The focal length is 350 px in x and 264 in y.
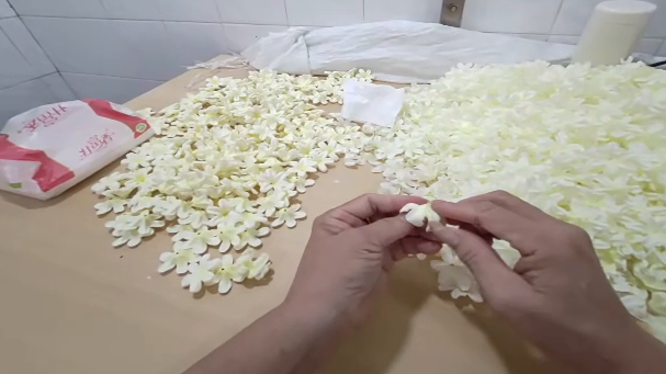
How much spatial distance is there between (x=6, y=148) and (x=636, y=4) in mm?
728

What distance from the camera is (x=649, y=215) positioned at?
0.873 feet

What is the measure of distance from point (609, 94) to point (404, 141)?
22.0cm

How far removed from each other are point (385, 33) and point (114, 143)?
43.1 cm

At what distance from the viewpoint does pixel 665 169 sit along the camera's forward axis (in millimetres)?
269

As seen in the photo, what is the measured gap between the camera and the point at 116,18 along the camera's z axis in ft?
2.28

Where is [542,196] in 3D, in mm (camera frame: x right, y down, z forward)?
(168, 9, 282)

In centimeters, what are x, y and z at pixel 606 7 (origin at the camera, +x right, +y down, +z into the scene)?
(33.5, -28.3, 34.9)

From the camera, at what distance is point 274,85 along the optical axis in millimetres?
508

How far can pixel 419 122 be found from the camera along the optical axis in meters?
0.41

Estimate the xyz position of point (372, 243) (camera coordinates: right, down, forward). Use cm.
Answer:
(2.4, 4.2, 22.2)

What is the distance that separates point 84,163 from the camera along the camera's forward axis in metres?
0.38

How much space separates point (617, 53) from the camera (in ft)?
1.25

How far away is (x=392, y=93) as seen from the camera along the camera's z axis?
0.41m

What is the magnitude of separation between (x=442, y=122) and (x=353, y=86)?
0.13 meters

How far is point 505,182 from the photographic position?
0.31 m

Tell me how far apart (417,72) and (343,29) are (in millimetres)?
160

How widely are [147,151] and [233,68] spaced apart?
31.2 cm
